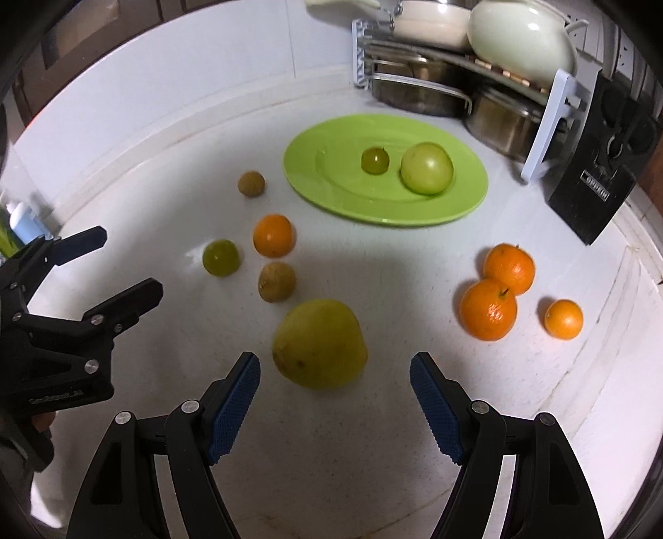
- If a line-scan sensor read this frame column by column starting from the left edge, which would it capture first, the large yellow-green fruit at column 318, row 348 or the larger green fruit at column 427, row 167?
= the large yellow-green fruit
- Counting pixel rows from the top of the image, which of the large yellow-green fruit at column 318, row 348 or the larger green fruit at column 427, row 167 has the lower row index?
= the larger green fruit
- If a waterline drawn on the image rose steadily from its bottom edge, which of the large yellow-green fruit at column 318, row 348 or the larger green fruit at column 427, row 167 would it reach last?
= the larger green fruit
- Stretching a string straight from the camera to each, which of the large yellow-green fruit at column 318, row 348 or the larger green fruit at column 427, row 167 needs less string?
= the large yellow-green fruit
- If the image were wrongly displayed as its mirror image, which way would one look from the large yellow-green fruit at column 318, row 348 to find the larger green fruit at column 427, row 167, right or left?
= left
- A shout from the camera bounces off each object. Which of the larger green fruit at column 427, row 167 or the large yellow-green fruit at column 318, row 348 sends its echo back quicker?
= the large yellow-green fruit
